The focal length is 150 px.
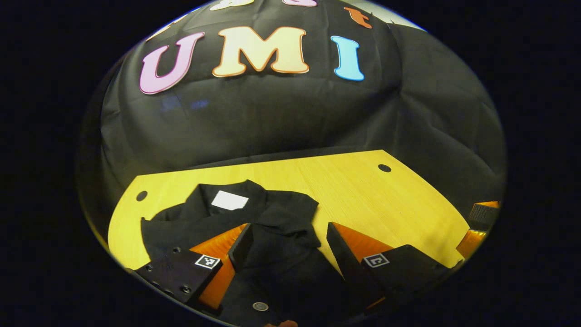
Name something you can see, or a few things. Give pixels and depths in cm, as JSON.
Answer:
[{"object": "black garment", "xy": [254, 218], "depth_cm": 25.1}]

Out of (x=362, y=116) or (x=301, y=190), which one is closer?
(x=301, y=190)

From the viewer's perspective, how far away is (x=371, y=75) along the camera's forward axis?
18.00 inches

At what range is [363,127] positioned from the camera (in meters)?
0.59

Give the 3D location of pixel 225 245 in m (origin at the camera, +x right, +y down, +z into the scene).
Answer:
(-0.054, 0.075, 0.092)

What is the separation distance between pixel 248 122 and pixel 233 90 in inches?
5.51

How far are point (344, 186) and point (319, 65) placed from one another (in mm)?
499

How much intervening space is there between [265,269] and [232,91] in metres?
0.54

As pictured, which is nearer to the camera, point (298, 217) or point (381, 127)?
point (298, 217)

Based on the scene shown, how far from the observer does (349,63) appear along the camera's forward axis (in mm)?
419

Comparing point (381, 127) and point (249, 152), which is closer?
point (249, 152)

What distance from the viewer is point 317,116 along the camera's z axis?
525 millimetres

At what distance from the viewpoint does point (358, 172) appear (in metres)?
0.38

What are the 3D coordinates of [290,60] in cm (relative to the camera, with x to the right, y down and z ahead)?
(0.0, -42.3, 38.3)

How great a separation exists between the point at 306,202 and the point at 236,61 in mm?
532

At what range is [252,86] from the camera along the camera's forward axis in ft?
1.33

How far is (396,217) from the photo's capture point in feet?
0.74

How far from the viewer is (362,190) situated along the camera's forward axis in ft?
1.02
